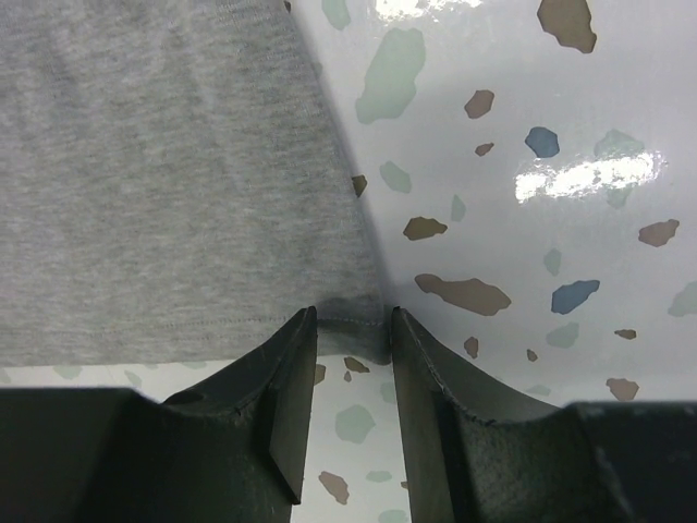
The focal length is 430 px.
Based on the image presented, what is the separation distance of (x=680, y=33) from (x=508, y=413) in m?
0.114

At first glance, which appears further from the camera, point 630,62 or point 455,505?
point 630,62

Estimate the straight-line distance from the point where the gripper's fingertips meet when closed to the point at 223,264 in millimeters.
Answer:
53

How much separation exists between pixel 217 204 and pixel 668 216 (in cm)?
14.0

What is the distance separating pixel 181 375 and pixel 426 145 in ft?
0.468

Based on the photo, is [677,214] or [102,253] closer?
[677,214]

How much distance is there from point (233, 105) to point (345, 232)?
0.175 ft

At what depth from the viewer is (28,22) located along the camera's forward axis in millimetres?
138

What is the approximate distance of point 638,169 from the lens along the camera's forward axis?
0.116 m

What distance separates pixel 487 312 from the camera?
0.143 m

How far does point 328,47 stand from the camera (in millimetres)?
121

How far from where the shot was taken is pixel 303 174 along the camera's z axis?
13.8cm

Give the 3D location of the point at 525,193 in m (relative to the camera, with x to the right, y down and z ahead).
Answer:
(0.049, -0.022, 0.125)

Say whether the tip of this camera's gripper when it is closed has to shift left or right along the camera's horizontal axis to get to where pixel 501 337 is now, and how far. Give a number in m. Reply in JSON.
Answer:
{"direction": "right", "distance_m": 0.051}

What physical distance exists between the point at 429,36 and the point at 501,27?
18 mm

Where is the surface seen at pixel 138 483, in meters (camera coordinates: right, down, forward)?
(-0.019, 0.019, 0.037)

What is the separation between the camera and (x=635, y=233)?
0.123 meters

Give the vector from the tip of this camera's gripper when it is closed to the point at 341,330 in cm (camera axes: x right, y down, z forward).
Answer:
(-0.4, 0.5, 0.9)

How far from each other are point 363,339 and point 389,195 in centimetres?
5.4

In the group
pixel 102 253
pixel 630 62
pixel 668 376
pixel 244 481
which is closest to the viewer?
pixel 244 481

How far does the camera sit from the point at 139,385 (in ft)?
0.646

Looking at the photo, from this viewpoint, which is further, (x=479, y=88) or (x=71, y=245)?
(x=71, y=245)

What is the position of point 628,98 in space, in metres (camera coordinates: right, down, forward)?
(0.071, -0.044, 0.110)

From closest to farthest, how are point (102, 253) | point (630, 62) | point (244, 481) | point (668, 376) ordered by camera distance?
1. point (244, 481)
2. point (630, 62)
3. point (668, 376)
4. point (102, 253)

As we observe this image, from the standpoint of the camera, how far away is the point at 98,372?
200 millimetres

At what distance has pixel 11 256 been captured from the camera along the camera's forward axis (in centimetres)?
18.2

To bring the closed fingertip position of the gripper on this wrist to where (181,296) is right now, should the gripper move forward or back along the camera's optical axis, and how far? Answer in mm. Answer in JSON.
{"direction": "forward", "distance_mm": 21}
